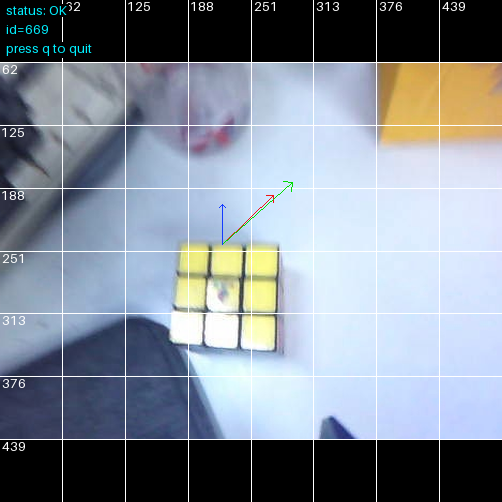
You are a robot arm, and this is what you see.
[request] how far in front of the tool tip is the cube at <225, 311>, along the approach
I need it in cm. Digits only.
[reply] 14.2
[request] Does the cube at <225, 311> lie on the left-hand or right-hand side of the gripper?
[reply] right
